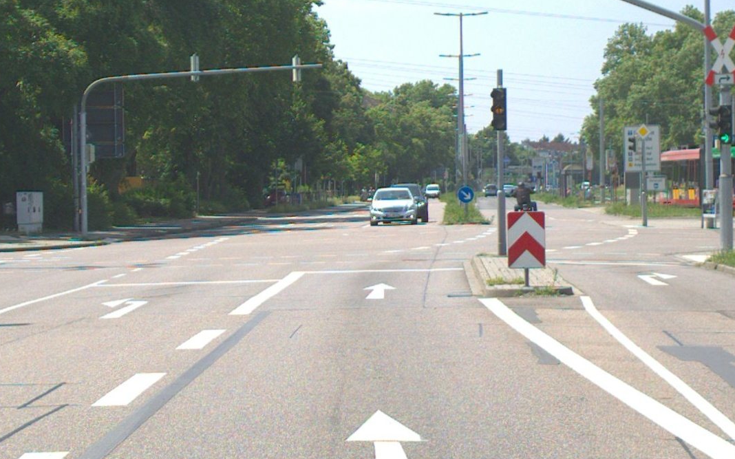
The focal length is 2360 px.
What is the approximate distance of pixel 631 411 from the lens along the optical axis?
16347 millimetres

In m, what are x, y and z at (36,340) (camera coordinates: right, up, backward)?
(-3.45, -1.16, -24.51)

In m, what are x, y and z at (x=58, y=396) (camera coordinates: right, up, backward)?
(-2.35, -1.26, -17.86)

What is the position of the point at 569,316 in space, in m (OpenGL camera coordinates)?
(2.38, -1.02, -27.85)

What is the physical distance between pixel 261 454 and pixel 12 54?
65103mm

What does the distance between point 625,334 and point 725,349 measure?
2.31 metres

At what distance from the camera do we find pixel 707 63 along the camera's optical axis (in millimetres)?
48763

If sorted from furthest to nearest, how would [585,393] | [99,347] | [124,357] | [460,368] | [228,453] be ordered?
[99,347], [124,357], [460,368], [585,393], [228,453]

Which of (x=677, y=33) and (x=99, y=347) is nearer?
(x=99, y=347)

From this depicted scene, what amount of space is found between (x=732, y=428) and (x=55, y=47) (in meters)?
63.7

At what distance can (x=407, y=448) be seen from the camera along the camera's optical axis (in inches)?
544

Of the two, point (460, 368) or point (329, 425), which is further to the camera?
point (460, 368)

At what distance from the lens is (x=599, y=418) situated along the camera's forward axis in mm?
15857

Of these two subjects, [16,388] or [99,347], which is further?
[99,347]

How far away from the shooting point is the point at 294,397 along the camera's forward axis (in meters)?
17.3

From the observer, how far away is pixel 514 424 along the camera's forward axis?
603 inches

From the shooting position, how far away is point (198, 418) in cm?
1578

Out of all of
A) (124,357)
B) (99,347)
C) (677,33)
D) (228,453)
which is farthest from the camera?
(677,33)

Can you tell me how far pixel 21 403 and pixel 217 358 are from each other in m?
4.39

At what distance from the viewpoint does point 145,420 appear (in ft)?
51.5

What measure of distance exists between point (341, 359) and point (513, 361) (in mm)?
1553

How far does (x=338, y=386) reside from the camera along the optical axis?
18.1m

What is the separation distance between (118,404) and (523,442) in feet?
12.4
